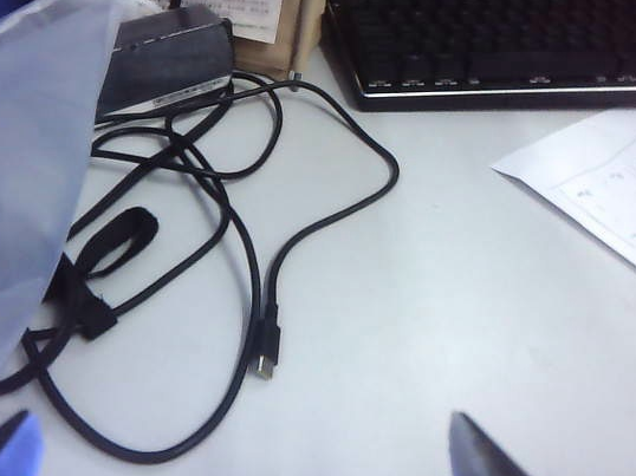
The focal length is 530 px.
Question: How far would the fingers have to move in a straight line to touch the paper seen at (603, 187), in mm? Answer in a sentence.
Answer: The paper seen at (603, 187) sits 312 millimetres from the gripper's fingertips.

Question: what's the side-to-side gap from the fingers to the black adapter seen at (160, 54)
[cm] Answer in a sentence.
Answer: The side-to-side move that centers the gripper on the black adapter seen at (160, 54) is 7.0 centimetres to the left.

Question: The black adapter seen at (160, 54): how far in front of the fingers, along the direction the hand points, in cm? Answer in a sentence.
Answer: The approach-axis offset between the TCP and the black adapter seen at (160, 54) is 24.8 centimetres.

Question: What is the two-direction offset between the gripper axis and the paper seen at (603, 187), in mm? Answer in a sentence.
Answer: The alignment correction needed for the paper seen at (603, 187) in the tool frame is 197 millimetres to the right and 72 millimetres down.

